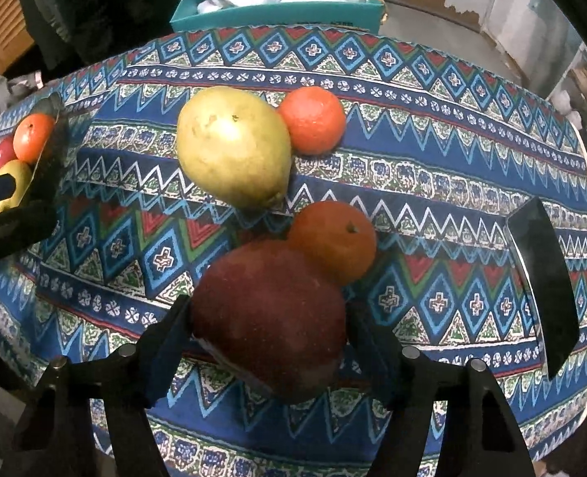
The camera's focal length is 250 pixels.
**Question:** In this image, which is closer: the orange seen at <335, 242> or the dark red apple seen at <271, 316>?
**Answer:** the dark red apple

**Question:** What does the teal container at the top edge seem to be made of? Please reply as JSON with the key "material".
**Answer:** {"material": "plastic"}

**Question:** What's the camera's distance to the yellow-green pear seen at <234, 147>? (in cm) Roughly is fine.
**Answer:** 11 cm

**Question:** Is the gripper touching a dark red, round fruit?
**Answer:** Yes, it is.

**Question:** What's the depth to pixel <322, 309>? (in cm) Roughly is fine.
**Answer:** 9 cm

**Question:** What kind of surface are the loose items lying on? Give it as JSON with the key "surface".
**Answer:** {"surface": "table covered with a blue patterned cloth"}

